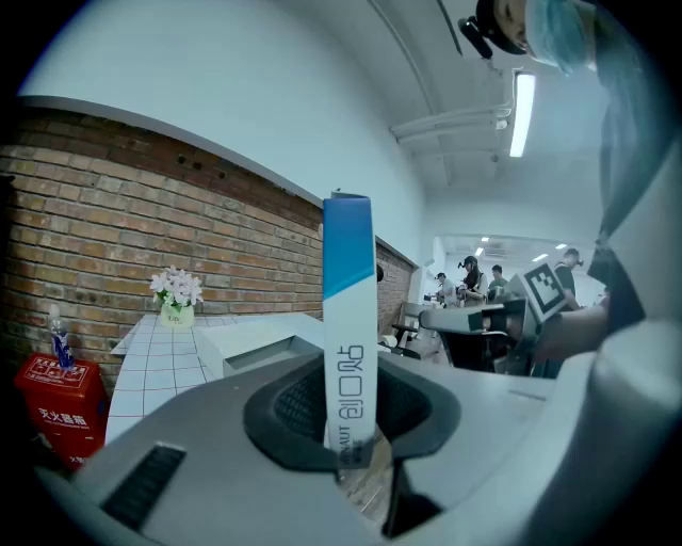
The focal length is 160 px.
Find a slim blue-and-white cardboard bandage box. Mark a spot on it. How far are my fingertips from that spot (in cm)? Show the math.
Where the fingertips would meet: at (353, 346), depth ≈ 11.0 cm
Slim blue-and-white cardboard bandage box: at (347, 309), depth ≈ 8.1 cm
Forward = object depth - fingertip depth = 8.1 - 11.0 = -2.9 cm
Right of the fingertips ≈ -0.5 cm
Down from the fingertips ≈ -3.4 cm
Total distance = √(forward² + right² + down²) = √((-2.9)² + (-0.5)² + (-3.4)²) = 4.5 cm
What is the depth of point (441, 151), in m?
1.866
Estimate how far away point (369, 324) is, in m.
0.080
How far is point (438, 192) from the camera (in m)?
2.715
